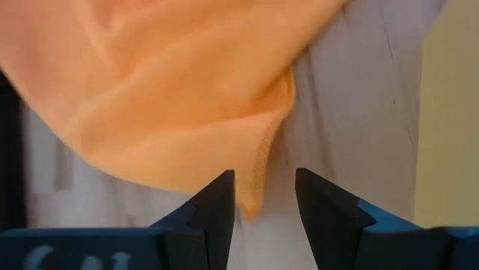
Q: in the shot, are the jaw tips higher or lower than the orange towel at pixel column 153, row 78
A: lower
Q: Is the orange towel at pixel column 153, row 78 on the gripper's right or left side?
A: left
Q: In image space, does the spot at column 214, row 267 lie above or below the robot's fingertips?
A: below
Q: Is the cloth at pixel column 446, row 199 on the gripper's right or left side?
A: right
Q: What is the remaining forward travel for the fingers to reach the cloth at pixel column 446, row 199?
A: ~1.8 centimeters
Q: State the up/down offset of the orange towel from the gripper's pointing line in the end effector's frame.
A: up by 3.6 centimeters
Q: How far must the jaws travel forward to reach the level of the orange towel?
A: ~7.7 centimeters
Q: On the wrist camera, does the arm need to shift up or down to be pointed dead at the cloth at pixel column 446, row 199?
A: down
